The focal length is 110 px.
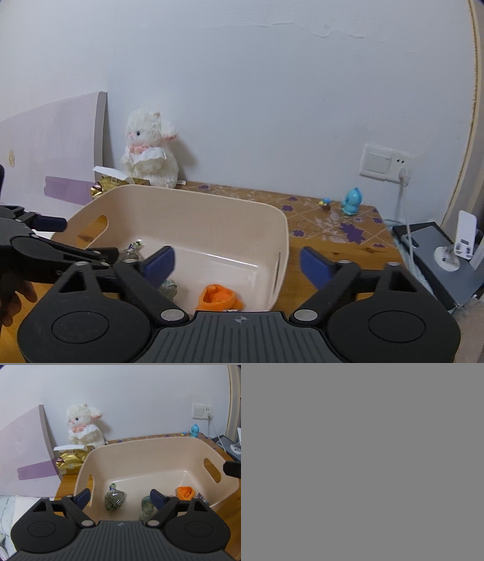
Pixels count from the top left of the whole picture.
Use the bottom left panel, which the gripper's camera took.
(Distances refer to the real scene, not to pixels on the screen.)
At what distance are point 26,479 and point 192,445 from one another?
0.875 metres

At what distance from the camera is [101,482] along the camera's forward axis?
0.290 metres

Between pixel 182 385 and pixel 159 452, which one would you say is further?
pixel 182 385

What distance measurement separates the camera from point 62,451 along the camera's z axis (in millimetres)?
375

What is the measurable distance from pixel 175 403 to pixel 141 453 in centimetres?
39.4

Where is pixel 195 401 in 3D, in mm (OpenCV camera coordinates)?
(404, -339, 443)

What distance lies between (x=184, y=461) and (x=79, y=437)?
37.1cm

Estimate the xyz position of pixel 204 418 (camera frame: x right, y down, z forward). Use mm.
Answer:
(504, -269, 499)

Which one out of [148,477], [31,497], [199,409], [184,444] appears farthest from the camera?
[31,497]

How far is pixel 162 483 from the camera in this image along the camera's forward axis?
29.5 cm

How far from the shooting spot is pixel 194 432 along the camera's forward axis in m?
0.476

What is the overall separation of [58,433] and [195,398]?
760 millimetres

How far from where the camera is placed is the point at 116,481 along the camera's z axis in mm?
320

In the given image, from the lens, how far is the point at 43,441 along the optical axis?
44.4 centimetres

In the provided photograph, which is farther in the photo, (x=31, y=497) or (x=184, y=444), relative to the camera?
(x=31, y=497)

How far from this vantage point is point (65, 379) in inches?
14.09

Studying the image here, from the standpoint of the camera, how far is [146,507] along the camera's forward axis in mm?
207

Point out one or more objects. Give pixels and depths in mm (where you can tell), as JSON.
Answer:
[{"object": "dark blue box", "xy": [202, 498]}, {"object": "gold packet", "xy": [70, 463], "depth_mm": 364}, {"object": "beige plastic bin", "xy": [158, 449], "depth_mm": 280}, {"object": "leaning purple board", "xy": [22, 455]}, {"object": "white plush toy", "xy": [84, 428], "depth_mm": 399}, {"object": "green checked cloth", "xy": [146, 506], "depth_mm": 207}]
